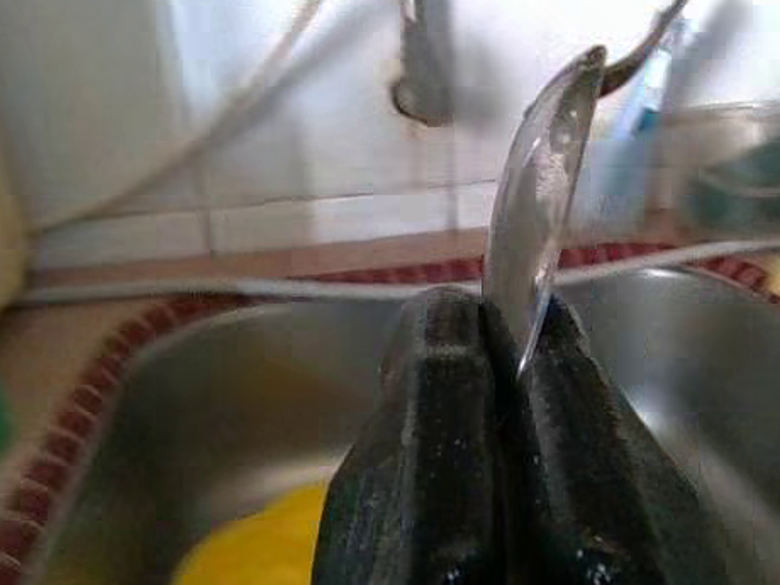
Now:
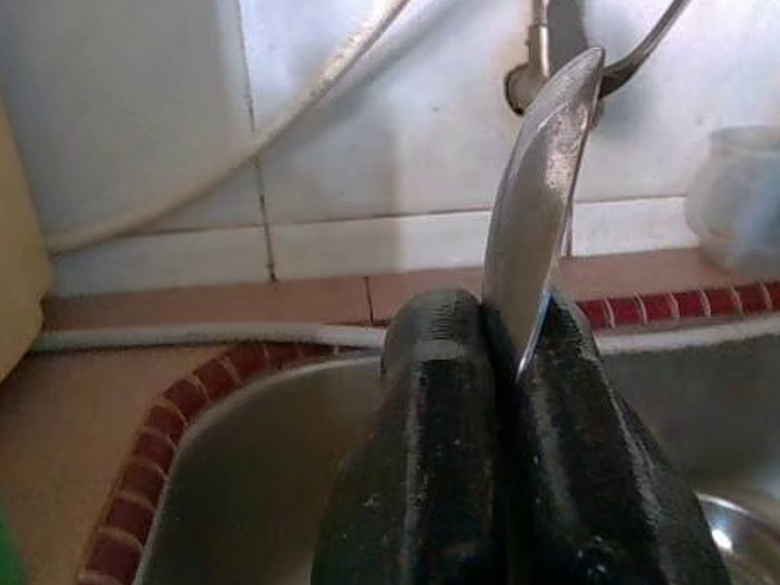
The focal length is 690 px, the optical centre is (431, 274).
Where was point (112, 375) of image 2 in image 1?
[77, 319]
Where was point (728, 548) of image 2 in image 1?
hidden
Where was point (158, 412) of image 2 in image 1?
[111, 342]
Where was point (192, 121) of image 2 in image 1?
[140, 125]
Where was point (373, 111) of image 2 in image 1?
[285, 115]
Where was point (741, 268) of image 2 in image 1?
[585, 231]
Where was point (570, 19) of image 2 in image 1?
[420, 41]
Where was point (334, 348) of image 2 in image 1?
[256, 298]
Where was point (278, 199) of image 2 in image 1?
[212, 186]
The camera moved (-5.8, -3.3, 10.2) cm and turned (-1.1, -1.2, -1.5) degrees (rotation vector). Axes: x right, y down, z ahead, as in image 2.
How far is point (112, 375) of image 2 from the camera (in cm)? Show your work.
Same point in image 1: (77, 319)
Lens distortion: small
Without the rotation = (77, 319) rotated by (1.1, 1.2, 1.5) degrees = (95, 296)
Shift in y = 296 - 375 = -79 px
Pixels from centre = 296 - 274 = 22 px
Depth = (focal length * move down - pixels from centre * move ahead) / shift = (690 * (-3.3) - 22 * 10.2) / (-79) = (-2277 - 224.4) / (-79) = -2501.4 / (-79) = 31.7 cm
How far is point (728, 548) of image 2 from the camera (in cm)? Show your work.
Same point in image 1: hidden, so can't triangulate
Depth ≈ 39.7 cm
